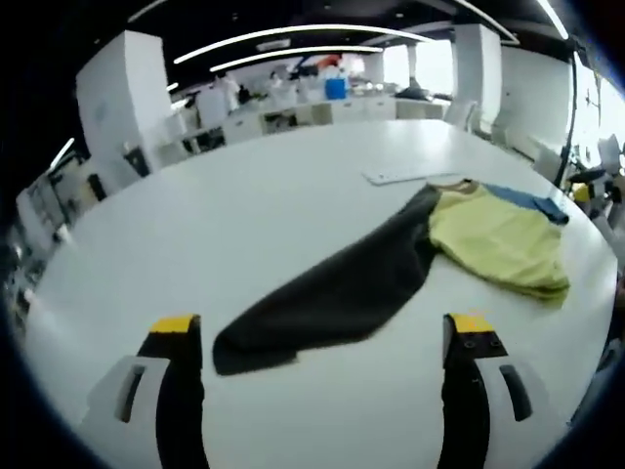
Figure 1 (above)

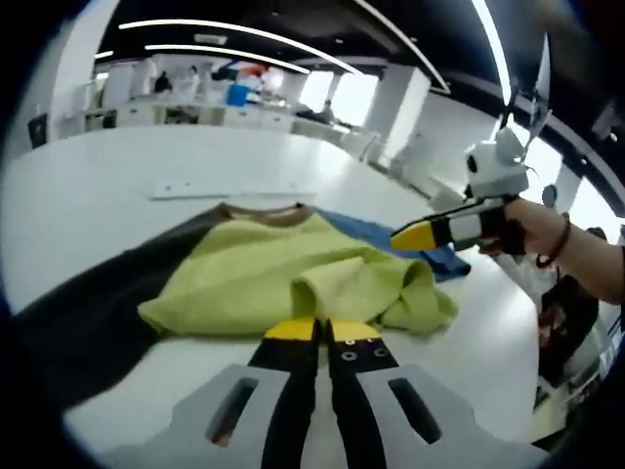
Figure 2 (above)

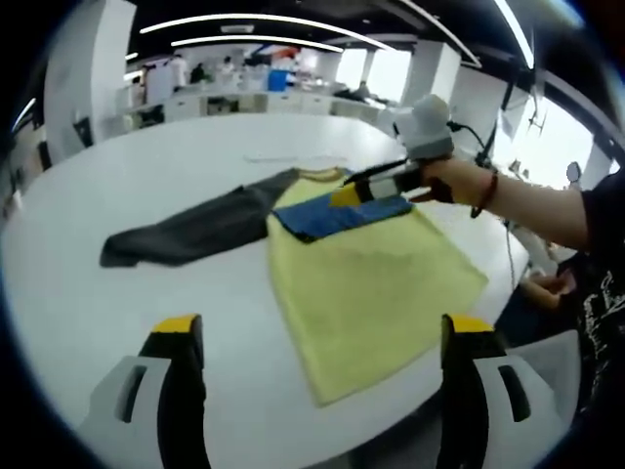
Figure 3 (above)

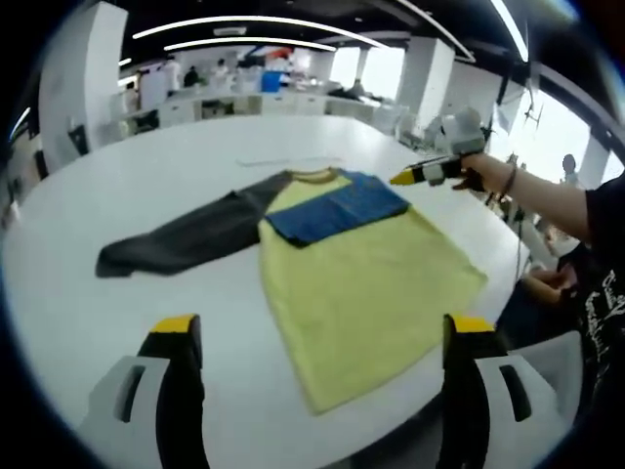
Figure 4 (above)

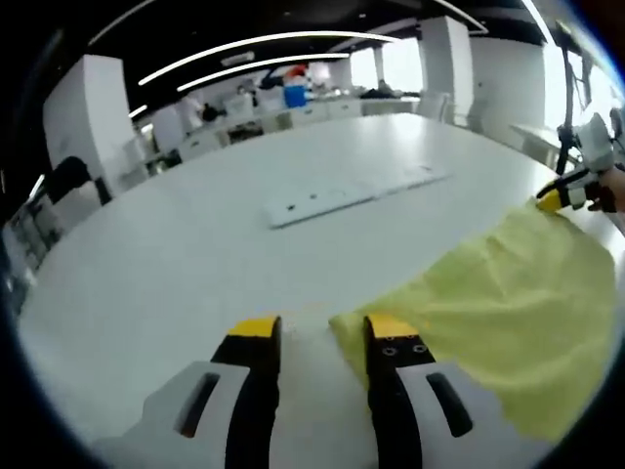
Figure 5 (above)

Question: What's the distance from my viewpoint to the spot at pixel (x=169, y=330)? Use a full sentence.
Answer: The spot at pixel (x=169, y=330) appears at a camera distance of 0.125 metres.

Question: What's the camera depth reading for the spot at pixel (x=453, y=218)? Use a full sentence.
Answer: The estimated depth of the spot at pixel (x=453, y=218) from the camera is 0.194 metres.

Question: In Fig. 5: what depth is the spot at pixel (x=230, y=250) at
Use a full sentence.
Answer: The estimated depth of the spot at pixel (x=230, y=250) from the camera is 0.200 metres.

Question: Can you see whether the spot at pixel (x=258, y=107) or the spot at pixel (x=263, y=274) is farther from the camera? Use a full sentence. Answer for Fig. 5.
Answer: Depth comparison of the spot at pixel (x=258, y=107) and the spot at pixel (x=263, y=274): the farther is the spot at pixel (x=258, y=107).

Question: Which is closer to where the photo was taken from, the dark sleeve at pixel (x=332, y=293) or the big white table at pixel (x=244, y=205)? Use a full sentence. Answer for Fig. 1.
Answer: Of the two, the dark sleeve at pixel (x=332, y=293) and the big white table at pixel (x=244, y=205), the one nearest the camera is the dark sleeve.

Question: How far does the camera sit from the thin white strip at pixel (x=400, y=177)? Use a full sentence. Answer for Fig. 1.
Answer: The depth of the thin white strip at pixel (x=400, y=177) is 0.419 metres.

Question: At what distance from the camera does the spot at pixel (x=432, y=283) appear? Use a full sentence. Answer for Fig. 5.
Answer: The spot at pixel (x=432, y=283) appears at a camera distance of 0.134 metres.

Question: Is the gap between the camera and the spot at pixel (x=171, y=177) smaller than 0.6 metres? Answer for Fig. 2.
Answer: yes

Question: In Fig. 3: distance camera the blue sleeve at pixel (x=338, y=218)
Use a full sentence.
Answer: The distance between the lens and the blue sleeve at pixel (x=338, y=218) is 0.356 metres.

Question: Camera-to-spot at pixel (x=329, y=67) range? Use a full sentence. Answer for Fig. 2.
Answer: Measured from the camera, the spot at pixel (x=329, y=67) is 4.608 metres away.

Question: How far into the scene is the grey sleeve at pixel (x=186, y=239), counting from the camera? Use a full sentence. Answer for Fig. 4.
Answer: Relative to the camera, the grey sleeve at pixel (x=186, y=239) sits at a depth of 0.264 metres.

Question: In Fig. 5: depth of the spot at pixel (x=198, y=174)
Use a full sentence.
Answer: Seen from the camera, the spot at pixel (x=198, y=174) lies at a depth of 0.449 metres.

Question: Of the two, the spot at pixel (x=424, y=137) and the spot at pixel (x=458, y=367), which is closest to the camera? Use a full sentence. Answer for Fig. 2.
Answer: Of the spot at pixel (x=424, y=137) and the spot at pixel (x=458, y=367), nearest the camera position is the spot at pixel (x=458, y=367).

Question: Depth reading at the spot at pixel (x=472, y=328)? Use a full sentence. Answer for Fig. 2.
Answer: The camera is separated from the spot at pixel (x=472, y=328) by 0.208 metres.

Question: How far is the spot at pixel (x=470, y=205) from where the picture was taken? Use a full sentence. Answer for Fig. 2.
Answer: Along the camera's viewing axis, the spot at pixel (x=470, y=205) is 0.191 metres out.

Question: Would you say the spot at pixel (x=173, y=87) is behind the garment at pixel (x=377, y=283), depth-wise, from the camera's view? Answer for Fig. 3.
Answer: yes

